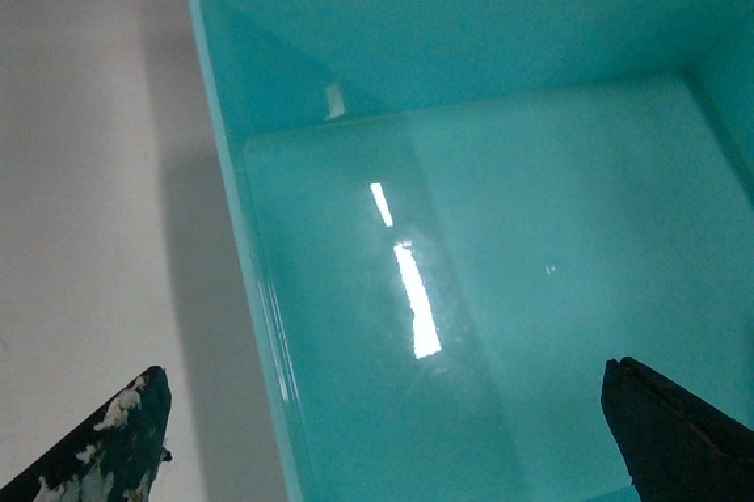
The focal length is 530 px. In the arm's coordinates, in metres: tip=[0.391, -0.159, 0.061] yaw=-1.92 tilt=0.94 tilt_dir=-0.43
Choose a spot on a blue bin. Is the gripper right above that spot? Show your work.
Blue bin: pixel (487, 147)
Where the gripper would land: (338, 447)
Offset right in the image ≈ 0.087 m
Offset up in the image ≈ 0.158 m
Image right, in the arm's axes = (cos(yaw), sin(yaw)) = (cos(-1.92), sin(-1.92)) = (-0.342, -0.940)
Image up, in the arm's axes = (-sin(yaw), cos(yaw)) = (0.940, -0.342)
Move = offset right × image right + offset up × image up = 0.087 × (-0.342, -0.940) + 0.158 × (0.940, -0.342) = (0.119, -0.136) m
Target = tip + move = (0.391, -0.159) + (0.119, -0.136) = (0.510, -0.295) m
Length of the move = √(0.119² + (-0.136)²) = 0.181 m
Lined up (within 0.02 m)? 0.181 ≥ 0.02, so no
